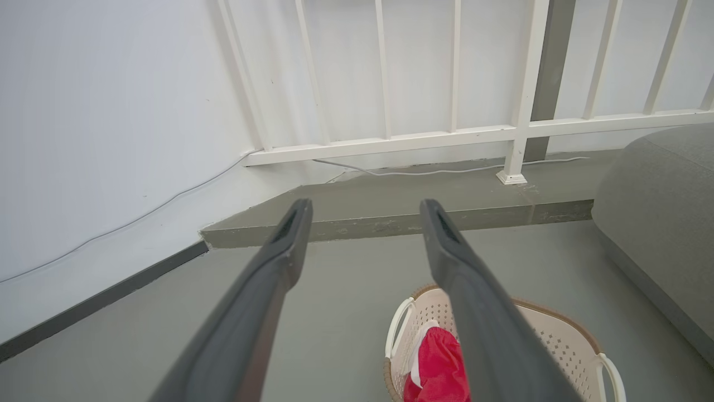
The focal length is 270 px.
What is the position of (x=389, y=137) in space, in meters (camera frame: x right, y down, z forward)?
(0.101, -0.164, 0.818)

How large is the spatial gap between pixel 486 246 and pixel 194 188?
845mm

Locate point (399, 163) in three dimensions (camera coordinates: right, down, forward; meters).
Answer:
(0.178, -0.117, 1.116)

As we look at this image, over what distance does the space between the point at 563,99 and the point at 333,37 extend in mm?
820

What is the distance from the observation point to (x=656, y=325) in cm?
48.9

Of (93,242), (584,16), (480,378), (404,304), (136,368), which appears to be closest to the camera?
(480,378)

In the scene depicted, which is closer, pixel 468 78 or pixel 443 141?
pixel 443 141

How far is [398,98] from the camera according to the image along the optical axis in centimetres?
98.9

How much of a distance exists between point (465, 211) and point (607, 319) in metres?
0.38

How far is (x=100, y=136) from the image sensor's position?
623 millimetres

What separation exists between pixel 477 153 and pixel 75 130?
1.22m

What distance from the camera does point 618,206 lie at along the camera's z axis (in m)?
0.54

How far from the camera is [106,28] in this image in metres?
0.57

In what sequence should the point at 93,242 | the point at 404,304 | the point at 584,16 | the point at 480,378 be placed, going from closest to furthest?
the point at 480,378 → the point at 404,304 → the point at 93,242 → the point at 584,16

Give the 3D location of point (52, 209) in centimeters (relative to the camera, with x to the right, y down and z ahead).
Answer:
(-71.5, 4.2, 60.8)

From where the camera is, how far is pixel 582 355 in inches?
15.02

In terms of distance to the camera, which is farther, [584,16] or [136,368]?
[584,16]

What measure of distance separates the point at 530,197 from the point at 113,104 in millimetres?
1111

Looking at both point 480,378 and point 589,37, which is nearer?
point 480,378

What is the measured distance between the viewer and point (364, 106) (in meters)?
1.01

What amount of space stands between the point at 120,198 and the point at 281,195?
1.480 feet

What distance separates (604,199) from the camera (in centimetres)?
58.0

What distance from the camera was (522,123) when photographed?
77.8cm
